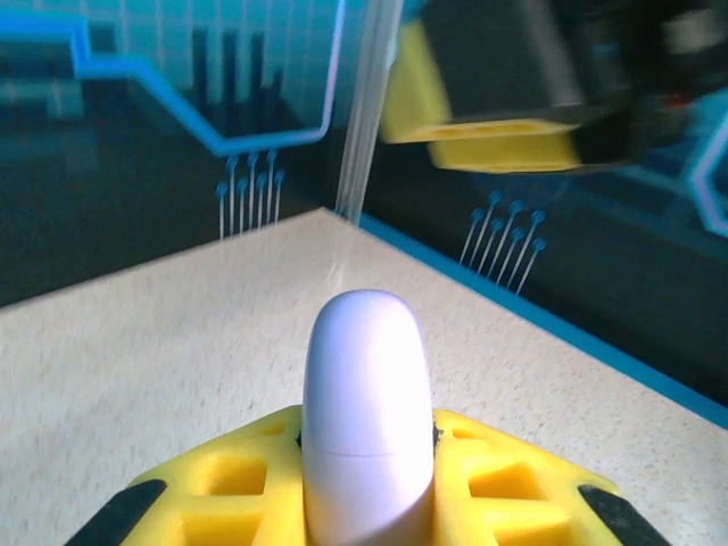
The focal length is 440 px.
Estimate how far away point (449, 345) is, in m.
0.577
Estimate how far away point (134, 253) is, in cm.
58.8
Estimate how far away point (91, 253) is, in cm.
54.3
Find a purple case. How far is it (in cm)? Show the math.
Position in the image: (364, 353)
Edge pixels: (303, 417), (432, 417)
Span in the image = 432 − 303 = 129 px
True span ≈ 1.9 cm
Distance from the camera = focal length × true span ÷ span in the image = 440 × 1.9 ÷ 129 = 6.5 cm
